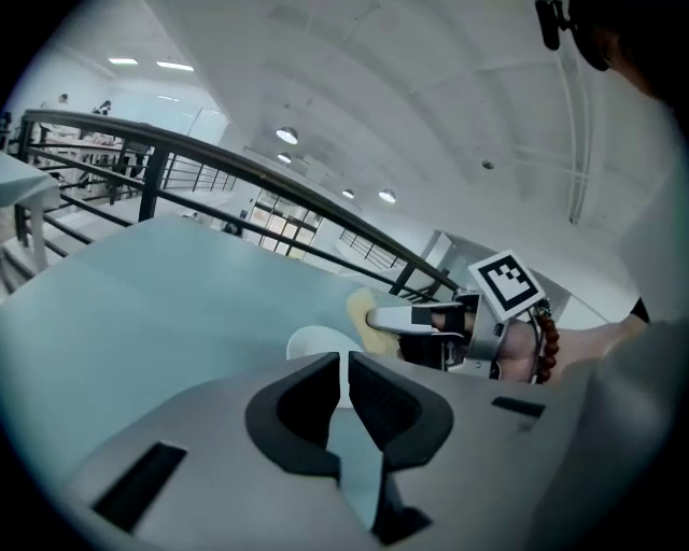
Q: What's the z-distance of point x=280, y=297 from the camera, in cm? Reply in plain English.
A: 37 centimeters.
Q: distance camera the plate located at x=313, y=342
(in cm) Reply in plain English.
A: Estimated at 28 centimeters.
Q: What distance separates point x=325, y=182 from the camera, in cm? Reply in plain English.
A: It's about 605 centimeters away.
Q: distance from point x=458, y=330 to the plate located at x=313, y=342, in cm? Reply in plain English.
A: Approximately 23 centimeters.
